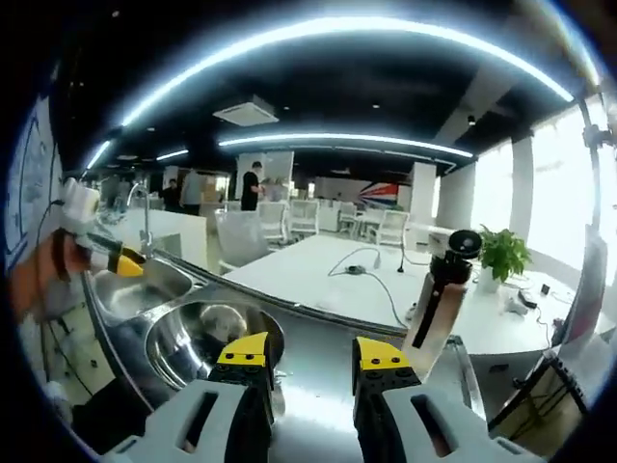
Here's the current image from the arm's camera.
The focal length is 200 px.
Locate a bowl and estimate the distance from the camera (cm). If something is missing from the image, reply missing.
(214,338), 25 cm
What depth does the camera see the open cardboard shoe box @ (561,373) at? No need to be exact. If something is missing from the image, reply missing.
missing
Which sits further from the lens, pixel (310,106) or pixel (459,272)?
pixel (310,106)
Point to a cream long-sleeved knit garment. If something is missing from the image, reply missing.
missing
